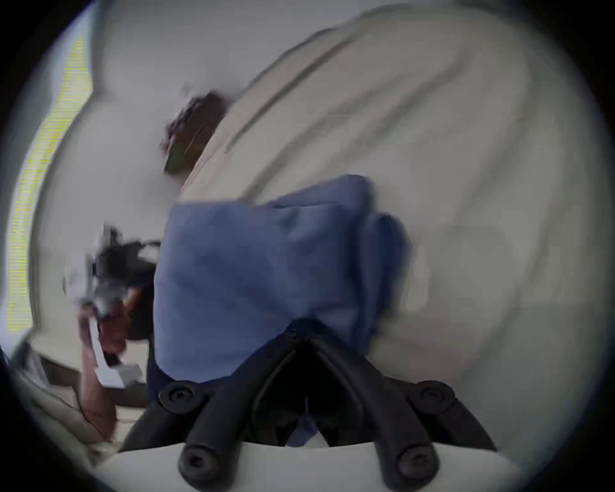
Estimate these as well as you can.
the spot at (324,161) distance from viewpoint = 14.7 centimeters
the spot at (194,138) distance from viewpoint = 110.2 centimeters
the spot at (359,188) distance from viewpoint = 11.0 centimeters
